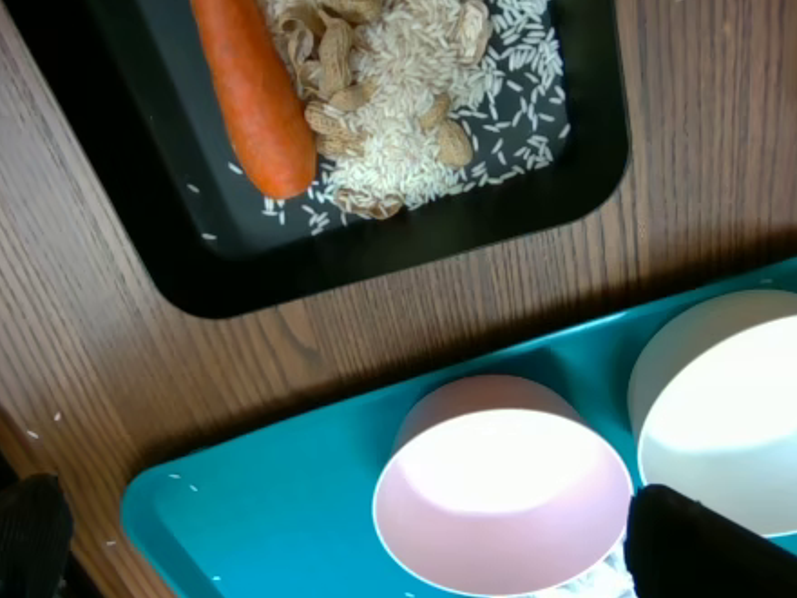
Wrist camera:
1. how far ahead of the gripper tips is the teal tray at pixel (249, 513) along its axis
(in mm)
~186 mm
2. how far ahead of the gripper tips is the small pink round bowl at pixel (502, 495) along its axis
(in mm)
~172 mm
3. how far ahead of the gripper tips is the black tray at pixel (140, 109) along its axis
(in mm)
~180 mm
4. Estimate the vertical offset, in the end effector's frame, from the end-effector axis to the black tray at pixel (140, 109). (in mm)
up 36 mm
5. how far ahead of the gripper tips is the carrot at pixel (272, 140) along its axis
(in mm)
~153 mm
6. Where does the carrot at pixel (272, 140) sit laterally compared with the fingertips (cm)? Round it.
left 3 cm
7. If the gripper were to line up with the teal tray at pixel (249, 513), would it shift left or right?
left
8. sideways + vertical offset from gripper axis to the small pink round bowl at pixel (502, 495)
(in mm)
right 85 mm; down 168 mm
